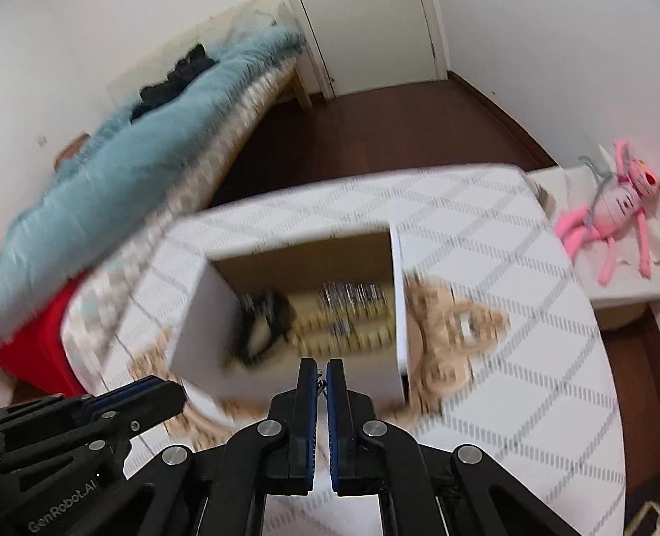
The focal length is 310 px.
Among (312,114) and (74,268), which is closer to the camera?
(74,268)

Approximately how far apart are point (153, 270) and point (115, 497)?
433 mm

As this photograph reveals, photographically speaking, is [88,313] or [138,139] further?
[138,139]

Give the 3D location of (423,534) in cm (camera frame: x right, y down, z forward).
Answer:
(1.7, 4.7, 3.7)

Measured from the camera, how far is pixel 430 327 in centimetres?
23.9

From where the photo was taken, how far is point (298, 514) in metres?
0.166

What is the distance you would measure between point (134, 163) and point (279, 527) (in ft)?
1.945

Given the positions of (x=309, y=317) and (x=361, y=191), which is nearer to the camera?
(x=309, y=317)

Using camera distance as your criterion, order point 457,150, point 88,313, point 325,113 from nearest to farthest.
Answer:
point 88,313
point 457,150
point 325,113

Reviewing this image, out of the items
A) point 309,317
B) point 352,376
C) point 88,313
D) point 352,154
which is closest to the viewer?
point 352,376

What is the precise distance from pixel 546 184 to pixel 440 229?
0.558 m

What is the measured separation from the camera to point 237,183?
1448 millimetres

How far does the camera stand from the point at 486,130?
122.9 cm

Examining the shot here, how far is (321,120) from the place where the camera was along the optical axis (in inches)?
67.62

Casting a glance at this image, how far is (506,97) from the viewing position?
3.594 ft

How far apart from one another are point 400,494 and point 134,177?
1.944 ft

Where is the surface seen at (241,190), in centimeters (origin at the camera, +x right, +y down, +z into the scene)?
(-41.8, -37.6, 138.7)

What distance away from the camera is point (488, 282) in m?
0.250

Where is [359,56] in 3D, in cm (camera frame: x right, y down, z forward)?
(21.2, -145.6, 172.7)

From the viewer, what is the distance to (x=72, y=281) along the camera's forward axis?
14.97 inches

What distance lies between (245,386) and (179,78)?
1.499 metres

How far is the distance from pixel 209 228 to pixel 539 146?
121.6cm

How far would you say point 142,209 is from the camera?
1.599 feet
